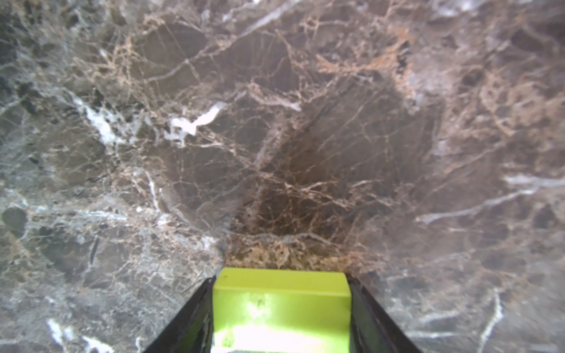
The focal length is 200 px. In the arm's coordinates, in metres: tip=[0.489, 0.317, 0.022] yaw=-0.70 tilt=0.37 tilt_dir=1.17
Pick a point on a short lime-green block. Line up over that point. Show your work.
Short lime-green block: pixel (279, 310)
Spot straight below the gripper: (281, 289)
Offset right in the picture ≈ 0.000 m
Offset up in the picture ≈ 0.001 m
Picture right, in the arm's axes = (cos(yaw), sin(yaw)) = (cos(-0.70), sin(-0.70)) = (0.765, -0.644)
Picture up, in the arm's axes = (-sin(yaw), cos(yaw)) = (0.644, 0.765)
Move = offset right * picture right + offset up * picture up = 0.000 * (0.765, -0.644) + 0.001 * (0.644, 0.765) = (0.001, 0.001) m
Goal = tip + move = (0.489, 0.317) + (0.001, 0.001) = (0.490, 0.318) m
Distance to move = sqrt(0.001^2 + 0.001^2) = 0.001 m
Lined up already (within 0.02 m)? 0.001 < 0.02, so yes
